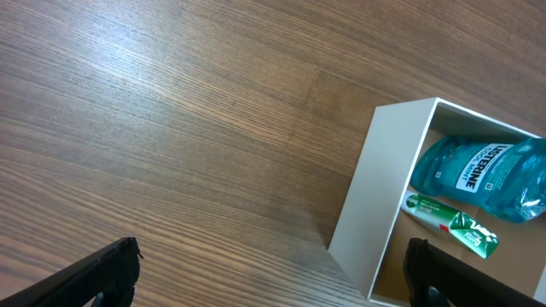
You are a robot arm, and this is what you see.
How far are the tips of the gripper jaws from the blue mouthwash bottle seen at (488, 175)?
Approx. 0.241 metres.
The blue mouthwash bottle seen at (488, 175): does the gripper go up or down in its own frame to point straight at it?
Down.
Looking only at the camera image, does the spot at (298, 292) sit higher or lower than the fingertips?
Lower.
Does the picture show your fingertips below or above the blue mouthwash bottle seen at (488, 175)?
Below.
